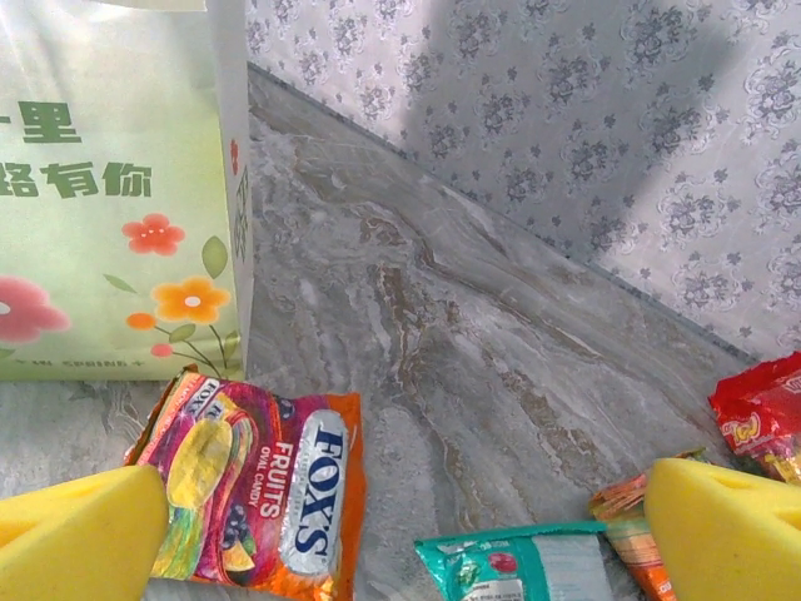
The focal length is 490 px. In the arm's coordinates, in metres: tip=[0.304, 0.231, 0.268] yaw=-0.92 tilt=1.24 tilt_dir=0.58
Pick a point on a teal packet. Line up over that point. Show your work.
Teal packet: at (543, 562)
Spot straight below the gripper: below the picture
Gap right in the picture ≈ 0.125 m
Gap up in the picture ≈ 0.054 m
Picture right, in the arm's axes = (cos(yaw), sin(yaw)) = (cos(-0.92), sin(-0.92)) = (0.606, -0.796)
Picture up, in the arm's axes = (-sin(yaw), cos(yaw)) = (0.796, 0.606)
Move = gap right × picture right + gap up × picture up = 0.125 × (0.606, -0.796) + 0.054 × (0.796, 0.606) = (0.119, -0.067) m
New position = tip + move = (0.304, 0.231) + (0.119, -0.067) = (0.423, 0.164) m
Distance to move = √(0.119² + (-0.067)²) = 0.137 m
Lined up before moving (within 0.02 m)? 0.137 ≥ 0.02, so no
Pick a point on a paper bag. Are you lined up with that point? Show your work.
Paper bag: at (127, 247)
Spot straight below the gripper: below the picture
Gap right in the picture ≈ -0.130 m
Gap up in the picture ≈ 0.163 m
Picture right, in the arm's axes = (cos(yaw), sin(yaw)) = (cos(-0.92), sin(-0.92)) = (0.606, -0.796)
Picture up, in the arm's axes = (-sin(yaw), cos(yaw)) = (0.796, 0.606)
Move = gap right × picture right + gap up × picture up = -0.130 × (0.606, -0.796) + 0.163 × (0.796, 0.606) = (0.051, 0.202) m
New position = tip + move = (0.304, 0.231) + (0.051, 0.202) = (0.355, 0.433) m
Distance to move = √(0.051² + 0.202²) = 0.208 m
Lined up (within 0.02 m)? 0.208 ≥ 0.02, so no
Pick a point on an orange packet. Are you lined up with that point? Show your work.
Orange packet: at (259, 468)
Spot straight below the gripper: below the picture
Gap right in the picture ≈ -0.050 m
Gap up in the picture ≈ 0.097 m
Picture right, in the arm's axes = (cos(yaw), sin(yaw)) = (cos(-0.92), sin(-0.92)) = (0.606, -0.796)
Picture up, in the arm's axes = (-sin(yaw), cos(yaw)) = (0.796, 0.606)
Move = gap right × picture right + gap up × picture up = -0.050 × (0.606, -0.796) + 0.097 × (0.796, 0.606) = (0.047, 0.099) m
New position = tip + move = (0.304, 0.231) + (0.047, 0.099) = (0.351, 0.330) m
Distance to move = √(0.047² + 0.099²) = 0.110 m
Lined up (within 0.02 m)? 0.110 ≥ 0.02, so no
